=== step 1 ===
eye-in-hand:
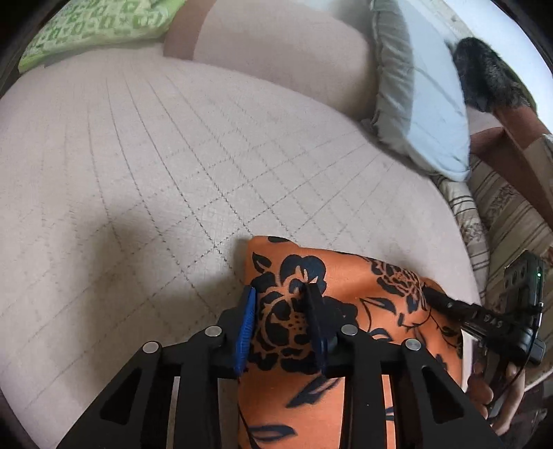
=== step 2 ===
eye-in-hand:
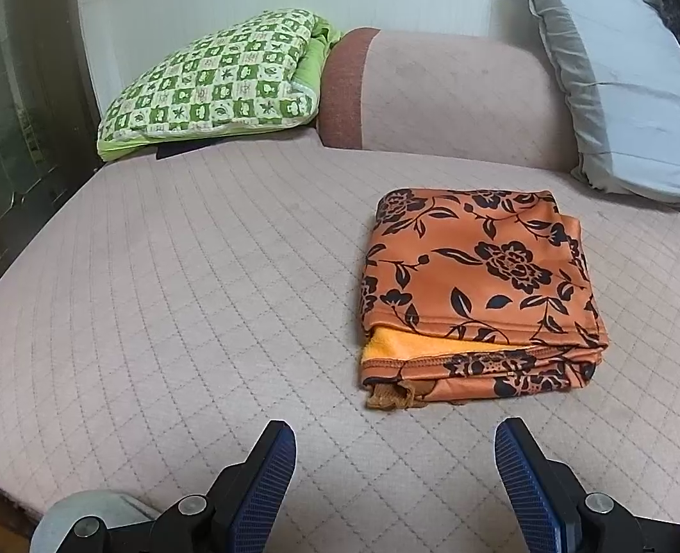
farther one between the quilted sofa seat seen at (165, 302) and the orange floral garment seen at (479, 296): the quilted sofa seat
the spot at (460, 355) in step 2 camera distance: 34 centimeters
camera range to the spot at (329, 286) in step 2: 50 centimeters
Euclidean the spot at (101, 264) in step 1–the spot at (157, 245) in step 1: 5 centimeters
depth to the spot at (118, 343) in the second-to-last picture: 11 centimeters
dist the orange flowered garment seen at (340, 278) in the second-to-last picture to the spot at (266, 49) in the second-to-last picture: 39 centimeters
